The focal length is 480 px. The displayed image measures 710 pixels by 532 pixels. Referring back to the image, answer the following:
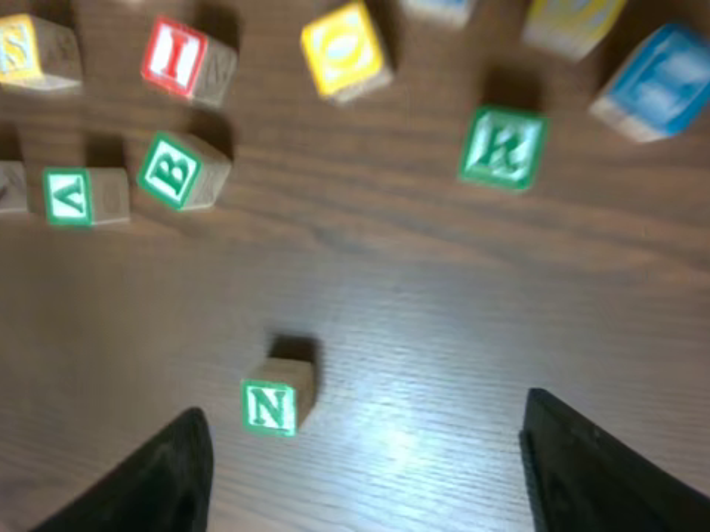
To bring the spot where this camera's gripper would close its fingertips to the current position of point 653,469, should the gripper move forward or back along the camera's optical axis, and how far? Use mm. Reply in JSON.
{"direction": "back", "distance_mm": 32}

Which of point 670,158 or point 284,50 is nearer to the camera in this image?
point 670,158

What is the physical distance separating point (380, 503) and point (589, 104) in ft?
0.78

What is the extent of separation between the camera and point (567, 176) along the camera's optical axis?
222mm

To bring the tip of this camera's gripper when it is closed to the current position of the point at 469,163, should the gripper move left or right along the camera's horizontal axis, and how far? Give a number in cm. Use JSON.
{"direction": "right", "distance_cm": 4.9}

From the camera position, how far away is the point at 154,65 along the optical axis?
0.23 metres

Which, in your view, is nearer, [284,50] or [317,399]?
[284,50]

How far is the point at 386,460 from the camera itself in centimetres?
27.2

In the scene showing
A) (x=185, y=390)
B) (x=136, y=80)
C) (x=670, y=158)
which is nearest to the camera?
(x=670, y=158)

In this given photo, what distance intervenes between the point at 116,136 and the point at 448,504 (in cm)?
28.3

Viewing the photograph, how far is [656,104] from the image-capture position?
181 millimetres

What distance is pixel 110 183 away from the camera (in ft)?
0.87

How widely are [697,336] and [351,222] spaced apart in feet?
0.56

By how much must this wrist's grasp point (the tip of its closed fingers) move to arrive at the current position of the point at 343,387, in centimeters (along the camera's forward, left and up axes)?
(17.5, 0.6, -3.4)

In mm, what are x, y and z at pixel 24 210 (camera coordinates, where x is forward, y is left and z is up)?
(297, 207, 35)

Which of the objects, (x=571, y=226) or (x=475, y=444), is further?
(x=475, y=444)

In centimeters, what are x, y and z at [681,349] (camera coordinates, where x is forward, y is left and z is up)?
(22.3, -15.3, -3.9)

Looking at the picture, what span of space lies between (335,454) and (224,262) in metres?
0.13

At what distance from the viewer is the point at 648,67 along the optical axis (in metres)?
0.18

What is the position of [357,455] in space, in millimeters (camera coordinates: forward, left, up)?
(276, -1, -109)

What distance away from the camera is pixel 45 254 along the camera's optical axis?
12.02 inches

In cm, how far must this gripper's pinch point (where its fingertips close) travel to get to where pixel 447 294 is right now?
16.0

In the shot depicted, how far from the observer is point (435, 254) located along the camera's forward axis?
24.4 cm

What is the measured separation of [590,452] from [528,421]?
0.03 metres

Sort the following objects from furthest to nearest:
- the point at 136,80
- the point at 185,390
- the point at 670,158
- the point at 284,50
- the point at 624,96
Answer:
the point at 185,390 → the point at 136,80 → the point at 284,50 → the point at 670,158 → the point at 624,96

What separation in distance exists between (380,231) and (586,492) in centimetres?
18.6

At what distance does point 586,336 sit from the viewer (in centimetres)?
23.3
